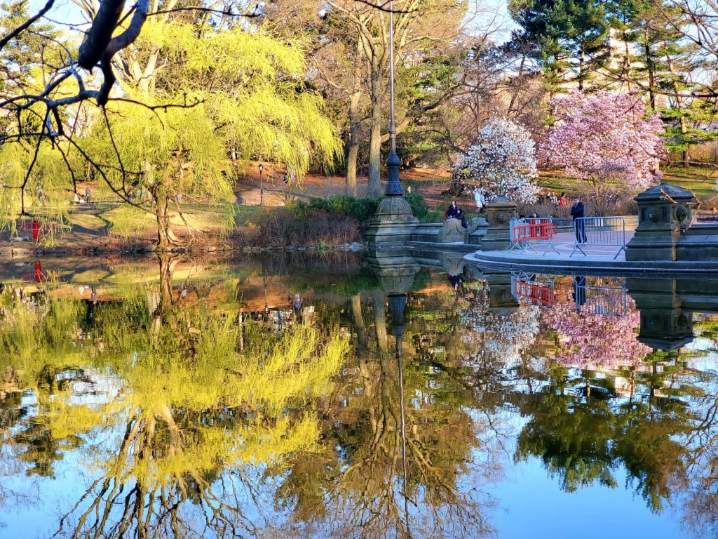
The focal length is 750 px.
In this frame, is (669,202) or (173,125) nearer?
(669,202)

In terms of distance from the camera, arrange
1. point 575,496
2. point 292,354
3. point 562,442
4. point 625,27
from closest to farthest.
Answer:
point 575,496, point 562,442, point 292,354, point 625,27

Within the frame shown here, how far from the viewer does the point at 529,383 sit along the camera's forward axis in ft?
25.5

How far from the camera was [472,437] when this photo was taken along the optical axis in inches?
239

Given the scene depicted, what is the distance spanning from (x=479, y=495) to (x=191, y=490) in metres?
1.99

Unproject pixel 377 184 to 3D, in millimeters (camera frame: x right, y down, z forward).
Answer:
(1132, -5146, 45500)

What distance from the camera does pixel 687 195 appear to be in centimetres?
1612

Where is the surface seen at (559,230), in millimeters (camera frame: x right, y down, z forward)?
(10337, -2002, 38438)

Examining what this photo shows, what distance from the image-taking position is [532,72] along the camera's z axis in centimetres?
5641

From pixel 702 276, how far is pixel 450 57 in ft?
120

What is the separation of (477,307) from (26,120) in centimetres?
2093

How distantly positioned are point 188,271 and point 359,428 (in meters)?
19.8

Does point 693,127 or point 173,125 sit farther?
point 693,127

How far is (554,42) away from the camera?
56250mm

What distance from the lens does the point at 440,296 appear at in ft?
51.3

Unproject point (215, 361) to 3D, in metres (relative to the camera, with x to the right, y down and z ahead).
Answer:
(-1.83, 1.17, 9.55)

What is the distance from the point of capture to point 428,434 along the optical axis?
241 inches

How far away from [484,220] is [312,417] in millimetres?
24636

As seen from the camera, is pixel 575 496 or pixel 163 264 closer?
pixel 575 496

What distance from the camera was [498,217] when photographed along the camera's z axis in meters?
26.2

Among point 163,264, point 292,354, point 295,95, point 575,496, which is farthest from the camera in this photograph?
point 295,95

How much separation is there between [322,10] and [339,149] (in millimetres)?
14355

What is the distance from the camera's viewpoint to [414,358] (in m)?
9.21
